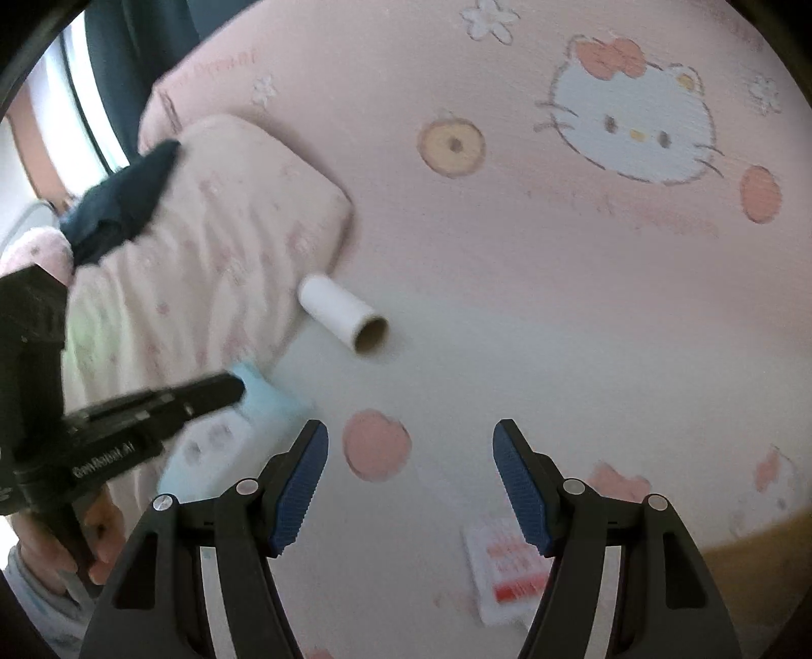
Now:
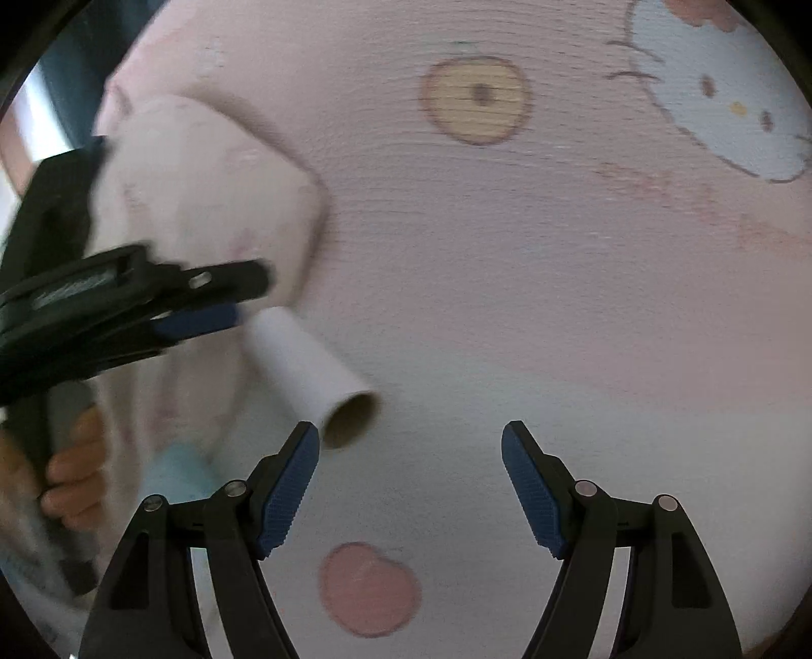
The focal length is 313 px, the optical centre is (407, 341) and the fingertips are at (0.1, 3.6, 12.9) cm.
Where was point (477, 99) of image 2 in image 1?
[453, 147]
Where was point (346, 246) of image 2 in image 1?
[366, 236]
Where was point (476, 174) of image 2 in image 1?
[451, 196]
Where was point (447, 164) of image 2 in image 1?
[433, 190]
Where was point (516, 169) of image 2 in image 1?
[475, 192]
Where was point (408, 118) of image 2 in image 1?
[410, 158]
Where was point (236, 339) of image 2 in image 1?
[290, 292]
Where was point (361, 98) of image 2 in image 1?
[378, 140]
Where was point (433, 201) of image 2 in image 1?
[424, 212]
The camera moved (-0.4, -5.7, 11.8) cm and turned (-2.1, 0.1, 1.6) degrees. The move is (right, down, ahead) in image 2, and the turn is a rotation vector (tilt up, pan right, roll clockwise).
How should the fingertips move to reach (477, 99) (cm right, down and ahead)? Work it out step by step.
Same point in image 1: (453, 147)
Lens distortion: too large to triangulate
Depth by eye ~ 16.9 cm
Right of the camera ~ 5.0 cm
Down from the camera ~ -17.3 cm
Offset = (right, down, depth) - fingertips = (5.0, -17.3, 16.9) - (0.1, 3.6, 12.9) = (4.9, -20.9, 4.0) cm
Would the fingertips close on that exact spot? no
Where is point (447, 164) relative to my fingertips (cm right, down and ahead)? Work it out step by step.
Same point in image 1: (433, 190)
Lens distortion: significant, but it mostly cancels in the depth
With the camera's turn undone = (433, 190) rotated by (2.1, -0.1, -1.6) degrees = (428, 175)
Parallax in x = 428 - 447 = -19 px
Pixels from centre = 428 - 407 = 21 px
Depth = (focal length * move right - pixels from centre * move ahead) / parallax = (313 * (-0.4) - 21 * 11.8) / (-19) = (-125.2 - 247.8) / (-19) = -373 / (-19) = 19.6 cm
Right of the camera ~ 2.9 cm
Down from the camera ~ -12.6 cm
Offset = (right, down, depth) - fingertips = (2.9, -12.6, 19.6) - (0.1, 3.6, 12.9) = (2.8, -16.2, 6.7) cm
Would the fingertips close on that exact spot? no
